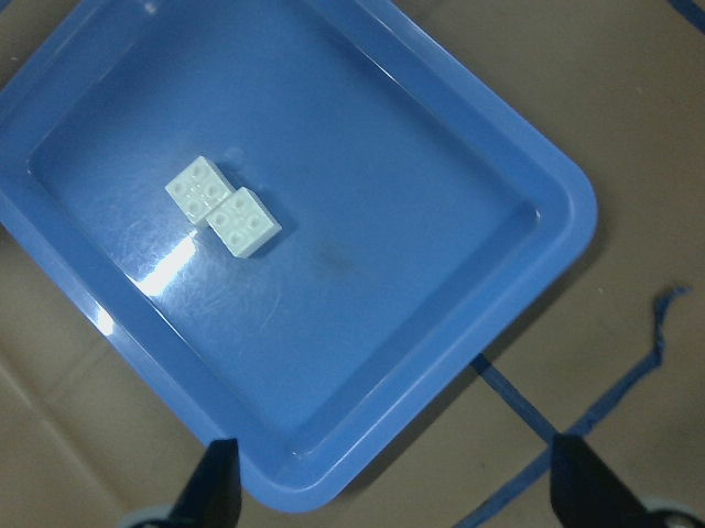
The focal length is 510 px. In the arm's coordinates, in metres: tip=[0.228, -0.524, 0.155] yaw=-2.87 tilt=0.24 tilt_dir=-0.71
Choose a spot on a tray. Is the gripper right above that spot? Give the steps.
Tray: pixel (430, 213)
Where the gripper would land: (408, 391)
Offset right in the image ≈ 0.015 m
Offset up in the image ≈ 0.105 m
Image right, in the arm's axes = (cos(yaw), sin(yaw)) = (cos(-2.87), sin(-2.87)) = (-0.963, -0.268)
Image up, in the arm's axes = (-sin(yaw), cos(yaw)) = (0.268, -0.963)
Move = offset right * image right + offset up * image up = 0.015 * (-0.963, -0.268) + 0.105 * (0.268, -0.963) = (0.014, -0.105) m
Goal = tip + move = (0.228, -0.524) + (0.014, -0.105) = (0.242, -0.629) m
Distance to move = sqrt(0.014^2 + (-0.105)^2) = 0.106 m
Lined up (within 0.02 m)? 0.106 >= 0.02, so no
